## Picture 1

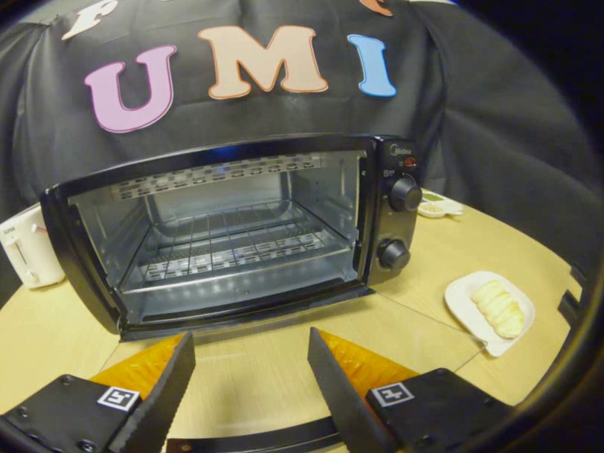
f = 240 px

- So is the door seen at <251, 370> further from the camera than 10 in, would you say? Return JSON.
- {"result": false}
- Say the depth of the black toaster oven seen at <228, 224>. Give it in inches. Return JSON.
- {"result_in": 14.7}
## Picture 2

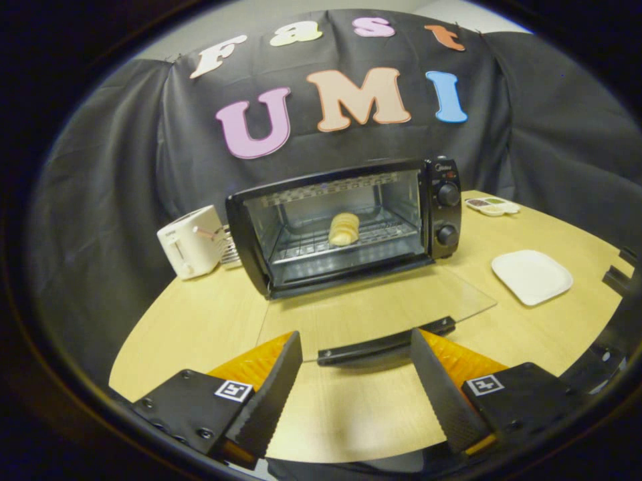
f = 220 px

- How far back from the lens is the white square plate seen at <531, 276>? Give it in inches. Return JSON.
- {"result_in": 9.1}
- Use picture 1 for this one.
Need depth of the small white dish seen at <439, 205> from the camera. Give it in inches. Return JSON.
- {"result_in": 22.3}
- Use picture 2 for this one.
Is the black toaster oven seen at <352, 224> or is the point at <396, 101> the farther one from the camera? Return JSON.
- {"result": "point at <396, 101>"}
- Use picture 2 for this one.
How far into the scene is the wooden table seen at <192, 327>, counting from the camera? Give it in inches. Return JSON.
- {"result_in": 12.7}
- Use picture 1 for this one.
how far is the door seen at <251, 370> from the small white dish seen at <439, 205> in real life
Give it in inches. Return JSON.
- {"result_in": 23.6}
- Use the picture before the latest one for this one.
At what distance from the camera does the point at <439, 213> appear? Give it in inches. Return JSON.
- {"result_in": 20.5}
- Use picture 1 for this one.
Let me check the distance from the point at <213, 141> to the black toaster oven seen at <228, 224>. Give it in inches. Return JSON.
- {"result_in": 14.5}
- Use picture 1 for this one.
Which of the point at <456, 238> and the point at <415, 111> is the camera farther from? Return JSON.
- {"result": "point at <415, 111>"}
